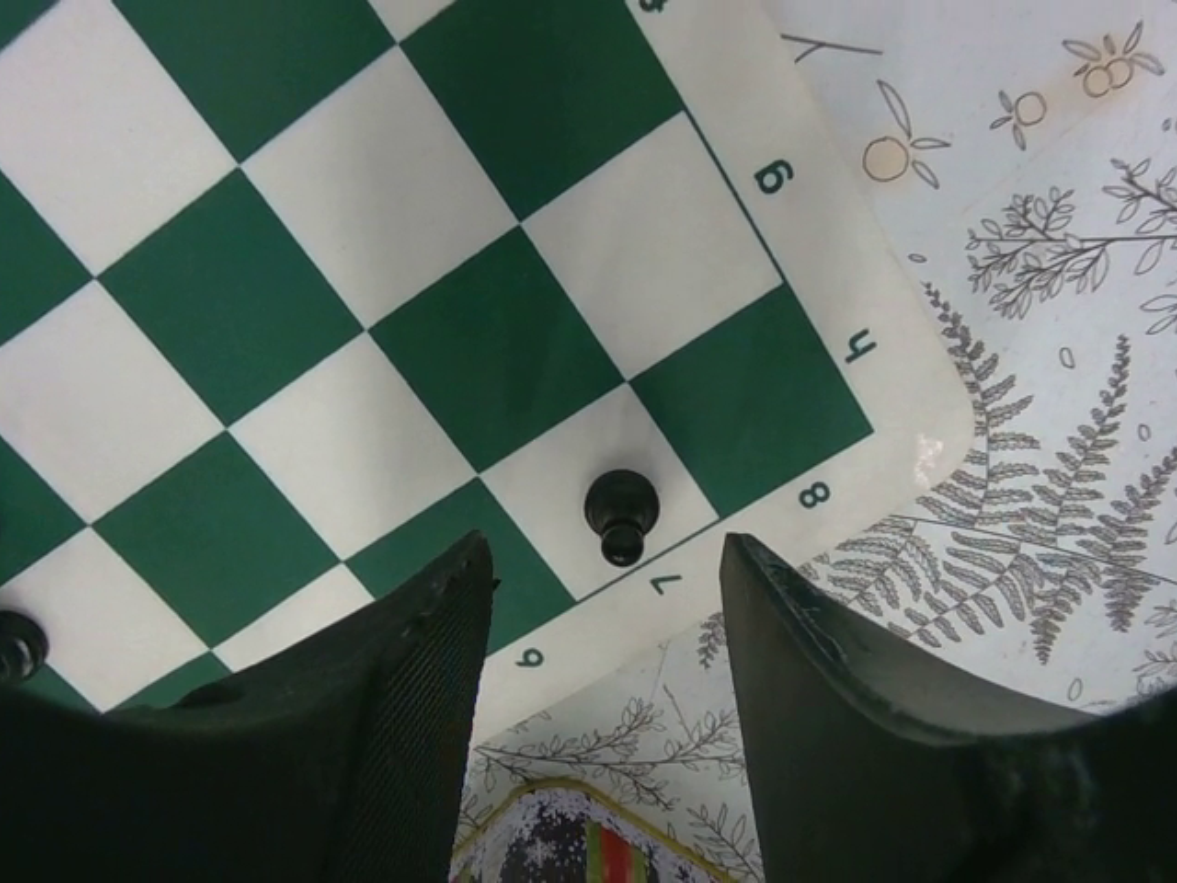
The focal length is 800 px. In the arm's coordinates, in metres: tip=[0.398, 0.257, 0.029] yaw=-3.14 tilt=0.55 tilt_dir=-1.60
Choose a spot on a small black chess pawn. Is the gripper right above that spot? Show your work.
Small black chess pawn: pixel (618, 501)
Going straight down, the gripper lands at: (608, 537)
Error right in the picture ~ 0.002 m
Error up in the picture ~ 0.003 m
Picture right, in the arm's axes = (cos(yaw), sin(yaw)) = (cos(-3.14), sin(-3.14)) = (-1.000, -0.002)
Picture up, in the arm's axes = (-sin(yaw), cos(yaw)) = (0.002, -1.000)
Move = error right * picture right + error up * picture up = 0.002 * (-1.000, -0.002) + 0.003 * (0.002, -1.000) = (-0.002, -0.003) m
New position = tip + move = (0.398, 0.257) + (-0.002, -0.003) = (0.396, 0.254) m
Length of the move = sqrt((-0.002)**2 + (-0.003)**2) = 0.004 m
Lined up (within 0.02 m)? 0.004 < 0.02, so yes
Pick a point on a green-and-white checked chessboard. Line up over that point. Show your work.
Green-and-white checked chessboard: pixel (304, 271)
Going straight down, the gripper lands at: (608, 537)
Error right in the picture ~ -0.058 m
Error up in the picture ~ 0.049 m
Picture right, in the arm's axes = (cos(yaw), sin(yaw)) = (cos(-3.14), sin(-3.14)) = (-1.000, -0.002)
Picture up, in the arm's axes = (-sin(yaw), cos(yaw)) = (0.002, -1.000)
Move = error right * picture right + error up * picture up = -0.058 * (-1.000, -0.002) + 0.049 * (0.002, -1.000) = (0.058, -0.049) m
New position = tip + move = (0.398, 0.257) + (0.058, -0.049) = (0.456, 0.208) m
Length of the move = sqrt(0.058**2 + (-0.049)**2) = 0.076 m
Lined up already (within 0.02 m)? 0.076 >= 0.02, so no
